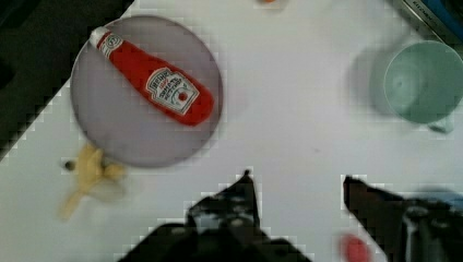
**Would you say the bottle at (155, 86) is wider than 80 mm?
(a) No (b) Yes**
a

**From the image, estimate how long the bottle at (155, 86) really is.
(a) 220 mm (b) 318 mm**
a

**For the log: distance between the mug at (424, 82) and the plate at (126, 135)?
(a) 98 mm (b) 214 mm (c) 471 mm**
c

